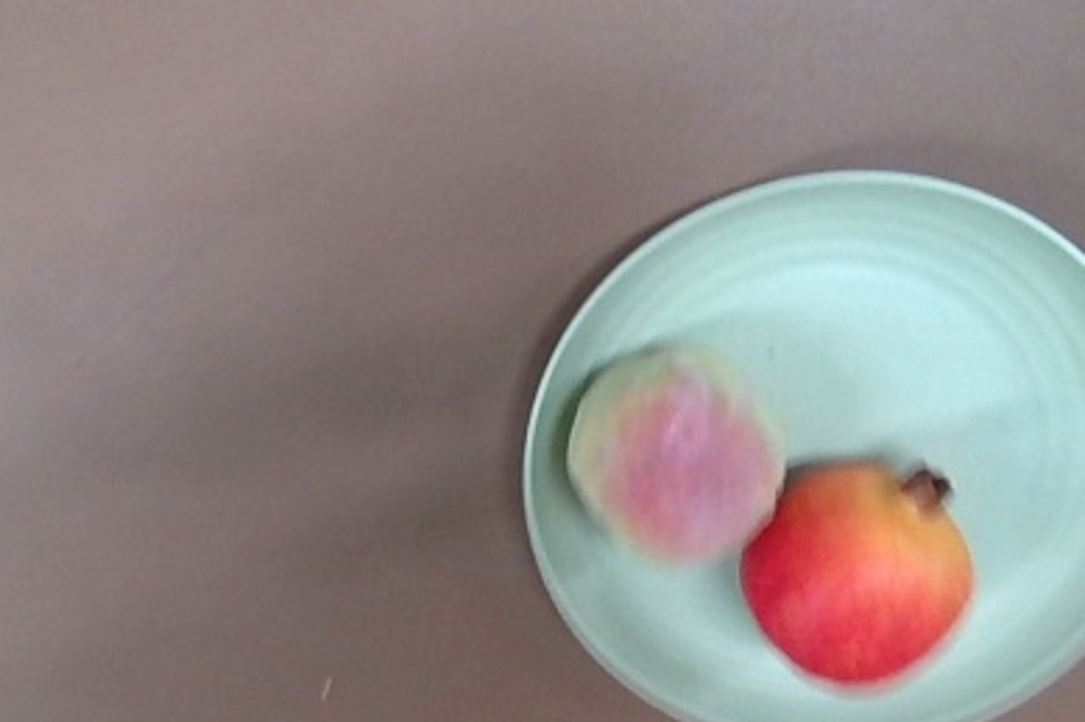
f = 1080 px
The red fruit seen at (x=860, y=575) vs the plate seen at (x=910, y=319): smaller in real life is the red fruit.
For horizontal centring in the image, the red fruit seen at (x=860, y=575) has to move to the left.
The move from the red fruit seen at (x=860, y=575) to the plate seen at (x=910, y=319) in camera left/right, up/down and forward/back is 28mm right, 92mm up and 27mm forward.
